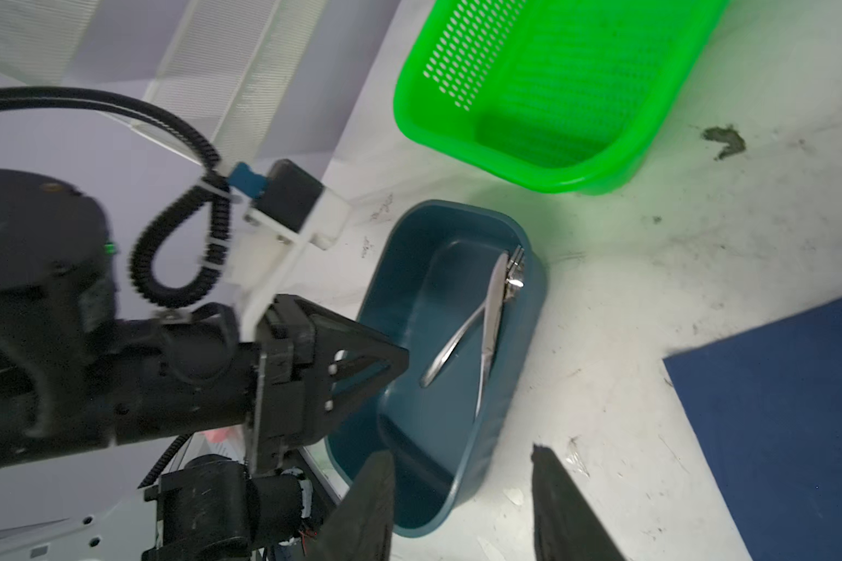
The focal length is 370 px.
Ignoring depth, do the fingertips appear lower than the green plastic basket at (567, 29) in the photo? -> yes
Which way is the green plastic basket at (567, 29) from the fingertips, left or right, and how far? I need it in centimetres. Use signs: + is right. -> 12.4
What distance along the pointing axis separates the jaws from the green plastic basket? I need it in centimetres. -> 39.3
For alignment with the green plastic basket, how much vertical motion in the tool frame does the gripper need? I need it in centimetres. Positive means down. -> -11.5
